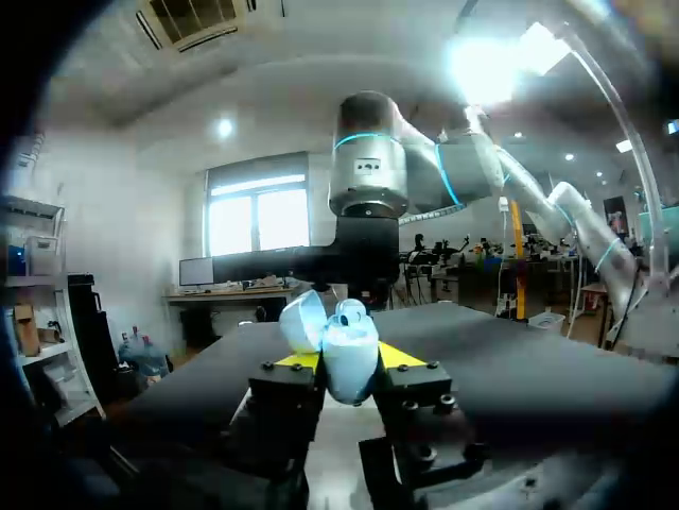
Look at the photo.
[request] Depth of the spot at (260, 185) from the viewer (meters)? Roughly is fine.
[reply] Roughly 2.8 meters.
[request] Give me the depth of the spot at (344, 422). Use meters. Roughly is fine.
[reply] 0.2 meters, roughly.
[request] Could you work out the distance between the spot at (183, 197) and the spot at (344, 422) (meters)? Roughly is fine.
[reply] Somewhere around 3.5 meters.
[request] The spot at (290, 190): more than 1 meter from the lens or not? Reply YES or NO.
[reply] YES.
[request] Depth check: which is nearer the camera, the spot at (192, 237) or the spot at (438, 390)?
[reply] The spot at (438, 390) is closest.
